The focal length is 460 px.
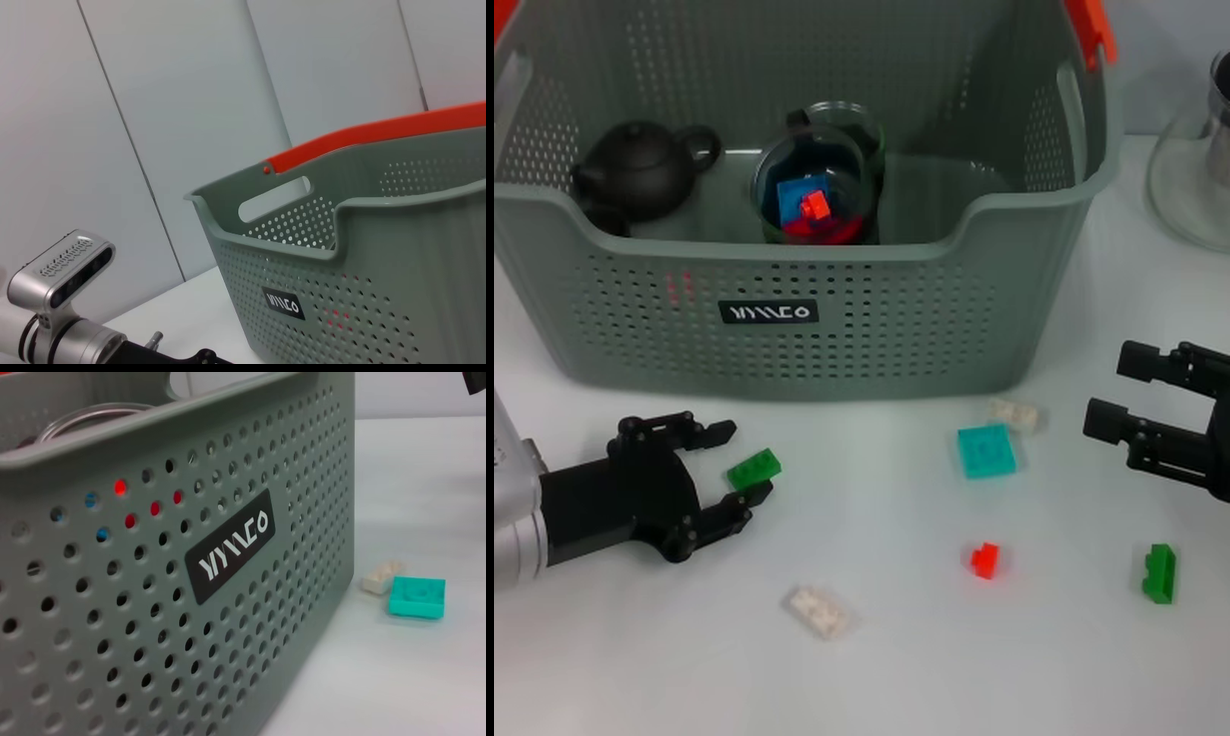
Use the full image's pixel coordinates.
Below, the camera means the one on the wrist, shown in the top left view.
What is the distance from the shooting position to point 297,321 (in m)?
0.373

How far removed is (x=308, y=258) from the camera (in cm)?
31.1

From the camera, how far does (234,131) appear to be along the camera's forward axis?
0.896 m

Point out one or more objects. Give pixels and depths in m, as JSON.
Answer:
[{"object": "bin", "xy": [365, 251], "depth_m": 0.269}]

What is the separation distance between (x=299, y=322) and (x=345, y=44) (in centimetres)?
44.2

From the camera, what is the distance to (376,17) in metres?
0.595

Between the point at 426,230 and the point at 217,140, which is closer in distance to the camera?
the point at 426,230

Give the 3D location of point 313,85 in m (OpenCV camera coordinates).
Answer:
(0.112, -0.165, 0.775)

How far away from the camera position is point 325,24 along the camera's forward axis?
0.693 meters

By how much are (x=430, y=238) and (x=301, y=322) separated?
0.167 m

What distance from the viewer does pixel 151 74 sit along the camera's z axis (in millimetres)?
827

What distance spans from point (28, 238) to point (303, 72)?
53.7cm

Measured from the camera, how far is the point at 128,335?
0.708 metres

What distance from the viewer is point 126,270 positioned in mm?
832

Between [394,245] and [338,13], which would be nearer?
[394,245]

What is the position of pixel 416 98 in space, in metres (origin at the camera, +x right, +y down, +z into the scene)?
(0.211, -0.106, 0.581)

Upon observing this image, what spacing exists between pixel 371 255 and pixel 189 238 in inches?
25.06

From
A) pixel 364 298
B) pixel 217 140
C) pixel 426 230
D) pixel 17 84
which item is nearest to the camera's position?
pixel 426 230
